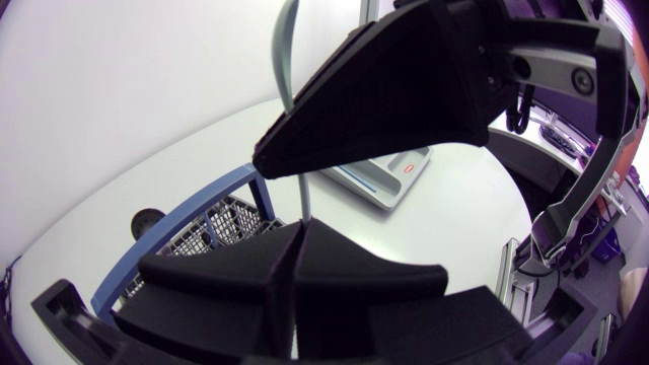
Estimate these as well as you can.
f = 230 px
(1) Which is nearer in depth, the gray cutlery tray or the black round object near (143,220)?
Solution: the black round object
